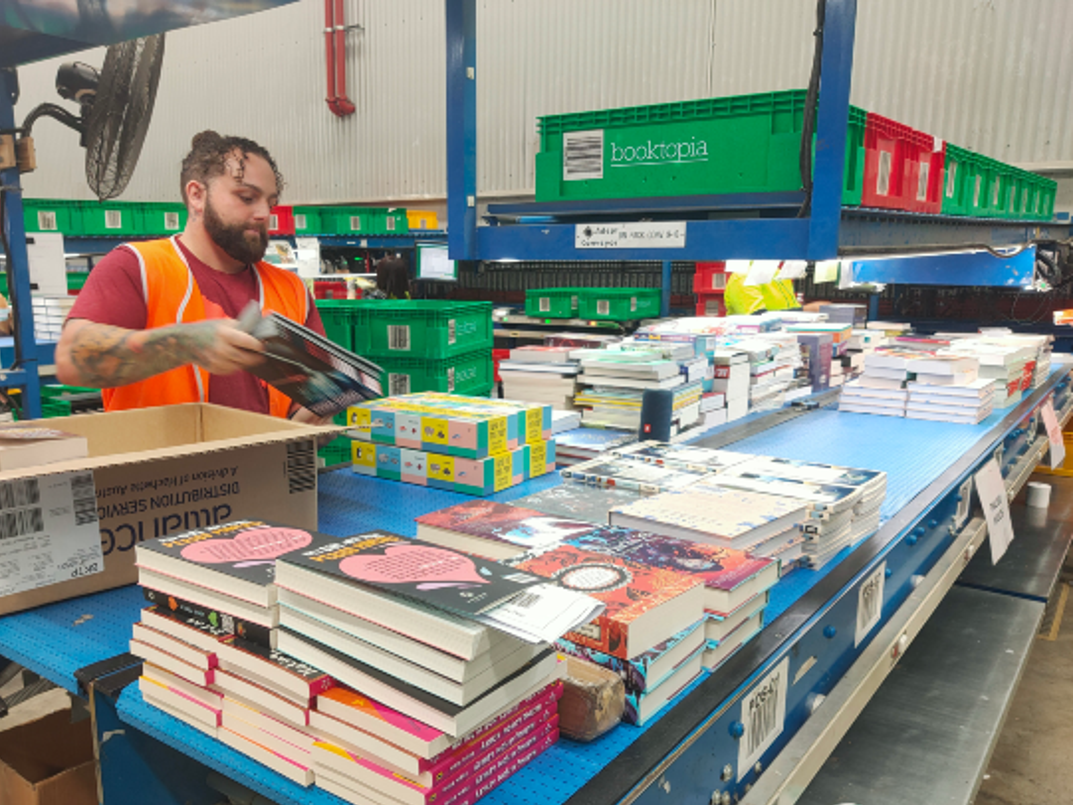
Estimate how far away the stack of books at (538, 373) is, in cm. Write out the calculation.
Endpoints: (498, 371), (578, 371)
True size ≈ 29.1 cm
Apparent size = 578 - 498 = 80 px
Focal length ≈ 850 px
Depth = focal length * true size / apparent size = 850 * 29.1 / 80 = 309.2 cm
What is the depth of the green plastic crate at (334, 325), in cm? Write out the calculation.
Endpoints: (345, 299), (346, 348)
True size ≈ 18.1 cm
Apparent size = sqrt((346 - 345)^2 + (348 - 299)^2) = 49 px
Depth = focal length * true size / apparent size = 850 * 18.1 / 49 = 314.0 cm
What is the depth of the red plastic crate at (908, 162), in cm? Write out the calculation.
Endpoints: (890, 118), (890, 209)
True size ≈ 20.8 cm
Apparent size = 209 - 118 = 91 px
Depth = focal length * true size / apparent size = 850 * 20.8 / 91 = 194.3 cm
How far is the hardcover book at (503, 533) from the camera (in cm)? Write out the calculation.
Endpoints: (416, 535), (591, 524)
True size ≈ 32.0 cm
Apparent size = sqrt((591 - 416)^2 + (535 - 524)^2) = 175 px
Depth = focal length * true size / apparent size = 850 * 32.0 / 175 = 155.4 cm
